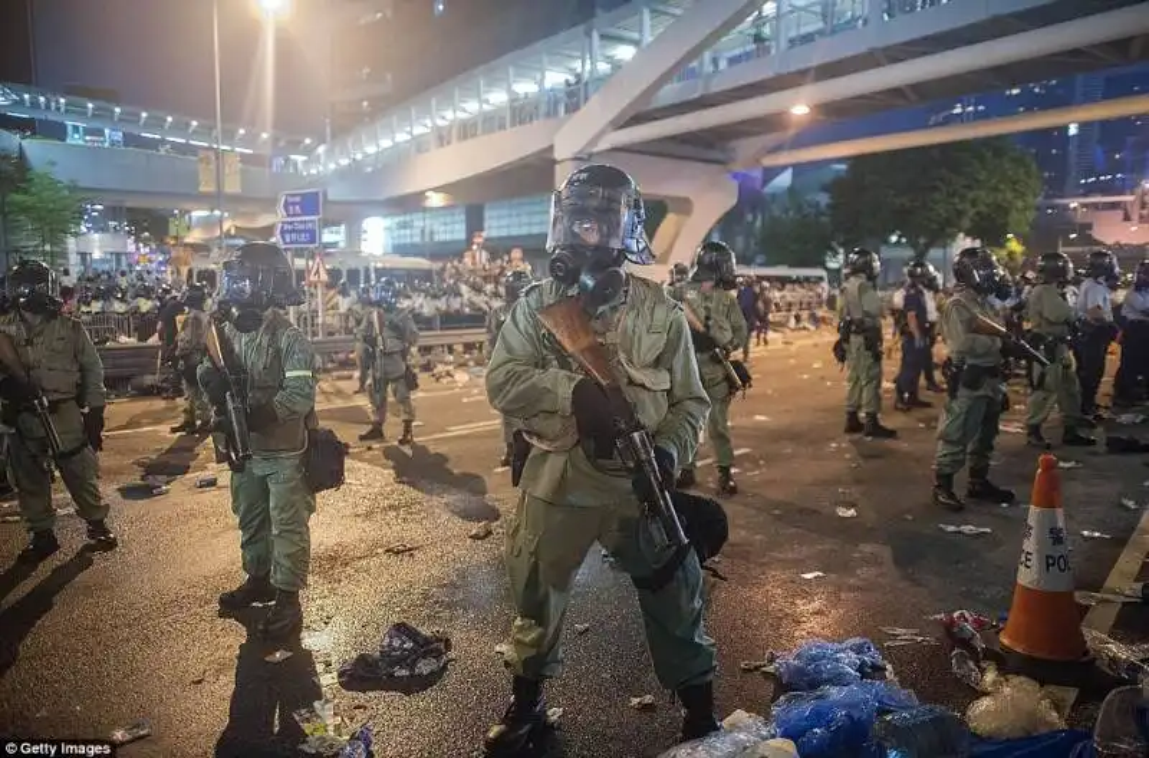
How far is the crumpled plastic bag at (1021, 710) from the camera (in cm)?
298.0
